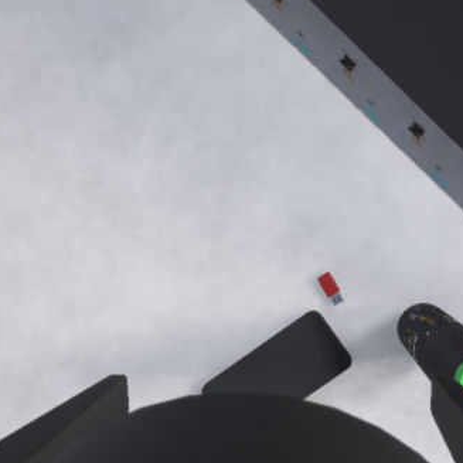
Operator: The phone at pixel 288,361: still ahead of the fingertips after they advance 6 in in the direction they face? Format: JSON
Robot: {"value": true}
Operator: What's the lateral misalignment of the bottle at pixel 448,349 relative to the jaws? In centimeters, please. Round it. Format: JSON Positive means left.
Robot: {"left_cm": -13}
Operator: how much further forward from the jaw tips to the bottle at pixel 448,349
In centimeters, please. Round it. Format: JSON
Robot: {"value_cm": 24}
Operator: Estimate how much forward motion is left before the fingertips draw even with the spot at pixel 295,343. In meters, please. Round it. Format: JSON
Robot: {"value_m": 0.36}
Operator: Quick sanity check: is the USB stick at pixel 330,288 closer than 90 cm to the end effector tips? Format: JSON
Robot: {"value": true}
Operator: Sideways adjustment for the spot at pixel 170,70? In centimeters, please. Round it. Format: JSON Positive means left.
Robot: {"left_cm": 14}
